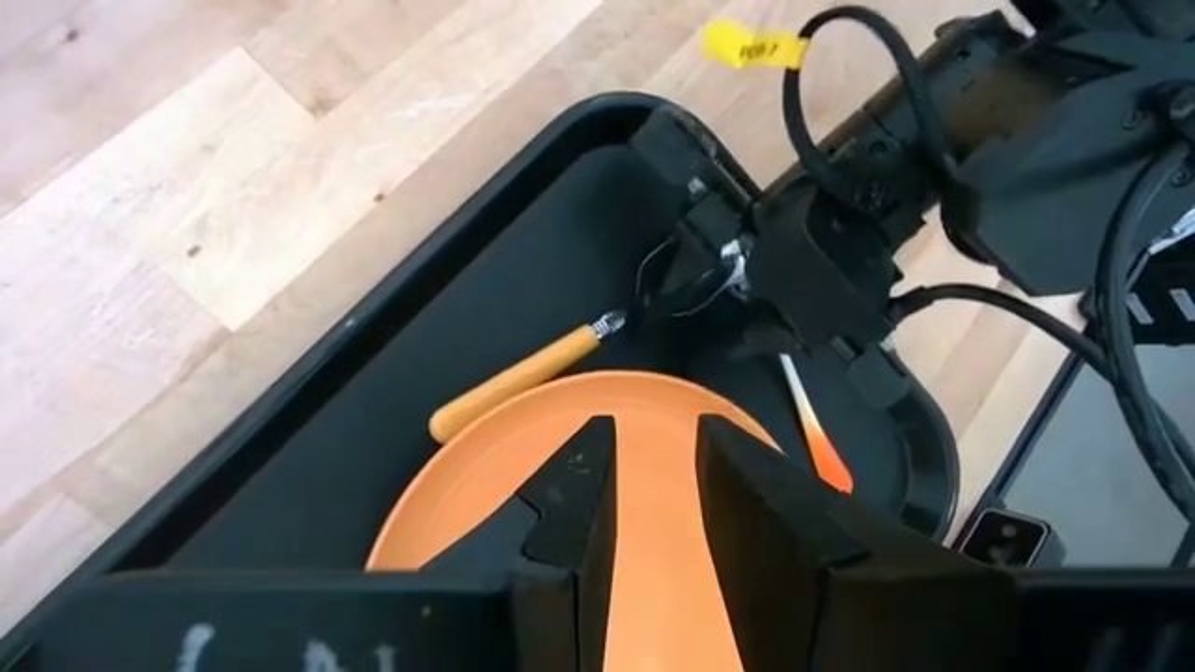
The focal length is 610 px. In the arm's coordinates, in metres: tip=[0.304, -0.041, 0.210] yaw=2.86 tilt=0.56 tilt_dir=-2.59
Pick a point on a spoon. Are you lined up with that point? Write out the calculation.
Spoon: pixel (514, 381)
Going straight down, the gripper lands at: (464, 401)
Offset right in the image ≈ 0.024 m
Offset up in the image ≈ 0.010 m
Image right, in the arm's axes = (cos(yaw), sin(yaw)) = (cos(2.86), sin(2.86)) = (-0.961, 0.278)
Image up, in the arm's axes = (-sin(yaw), cos(yaw)) = (-0.278, -0.961)
Move = offset right · image right + offset up · image up = 0.024 · (-0.961, 0.278) + 0.010 · (-0.278, -0.961) = (-0.026, -0.003) m
New position = tip + move = (0.304, -0.041) + (-0.026, -0.003) = (0.278, -0.044) m
Length of the move = √((-0.026)² + (-0.003)²) = 0.026 m
Lined up (within 0.02 m)? 0.026 ≥ 0.02, so no
